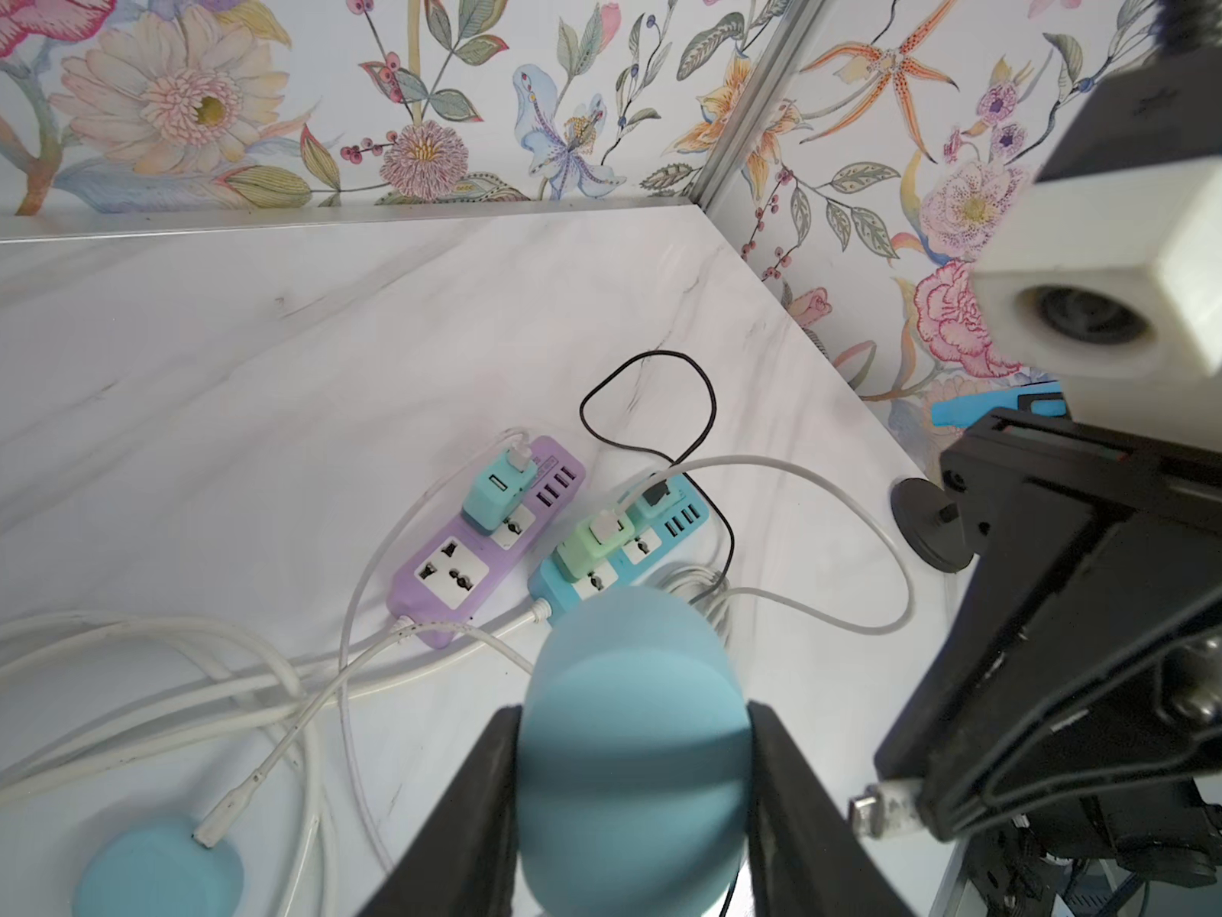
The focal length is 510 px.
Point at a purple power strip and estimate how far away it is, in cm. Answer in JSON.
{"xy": [412, 600], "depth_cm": 30.4}
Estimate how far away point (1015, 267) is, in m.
0.093
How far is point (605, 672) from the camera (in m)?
0.072
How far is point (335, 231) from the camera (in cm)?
46.8
